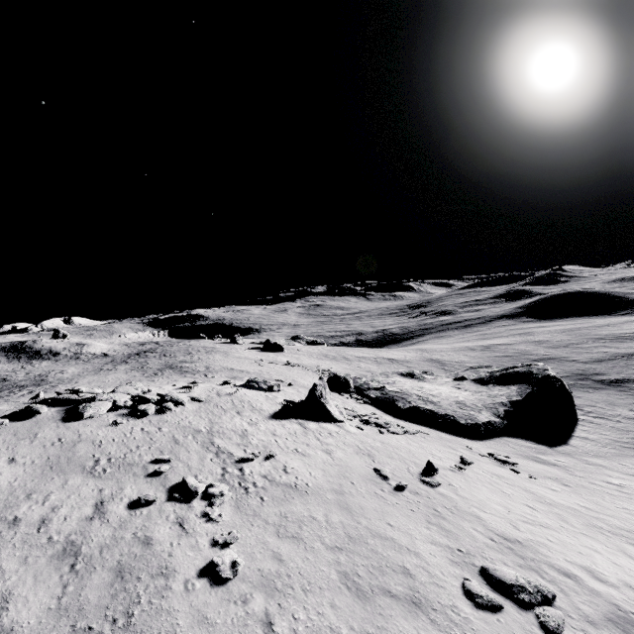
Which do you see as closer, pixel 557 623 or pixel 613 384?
pixel 557 623

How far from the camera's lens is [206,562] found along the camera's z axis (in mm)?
9789

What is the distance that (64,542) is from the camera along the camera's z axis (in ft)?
32.2

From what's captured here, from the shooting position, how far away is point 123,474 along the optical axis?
13.3 meters

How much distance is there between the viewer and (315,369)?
5228cm

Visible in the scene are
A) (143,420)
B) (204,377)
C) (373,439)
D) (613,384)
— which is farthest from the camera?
(613,384)

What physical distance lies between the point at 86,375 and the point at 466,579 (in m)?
49.7

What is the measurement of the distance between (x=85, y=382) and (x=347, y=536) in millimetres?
38299

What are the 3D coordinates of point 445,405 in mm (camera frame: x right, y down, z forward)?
(13076, 9037, 32312)

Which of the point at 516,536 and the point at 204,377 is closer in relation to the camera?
the point at 516,536

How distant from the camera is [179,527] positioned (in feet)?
36.1

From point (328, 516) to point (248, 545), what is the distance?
3.42m

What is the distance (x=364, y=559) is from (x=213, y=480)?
22.8ft

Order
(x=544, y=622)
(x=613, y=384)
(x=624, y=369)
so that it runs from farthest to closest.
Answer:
(x=624, y=369)
(x=613, y=384)
(x=544, y=622)

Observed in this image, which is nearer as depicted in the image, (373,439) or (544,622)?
(544,622)

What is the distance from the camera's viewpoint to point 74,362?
62031 millimetres

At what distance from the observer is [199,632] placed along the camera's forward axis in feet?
25.6

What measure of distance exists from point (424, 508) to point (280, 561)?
7129mm

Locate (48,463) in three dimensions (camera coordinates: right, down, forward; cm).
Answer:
(-1108, 602, 1306)

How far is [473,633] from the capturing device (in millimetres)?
8555

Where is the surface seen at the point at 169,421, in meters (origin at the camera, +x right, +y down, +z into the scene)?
(-8.64, 6.14, 18.61)

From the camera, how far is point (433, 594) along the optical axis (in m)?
9.62

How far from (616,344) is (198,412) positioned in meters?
80.8
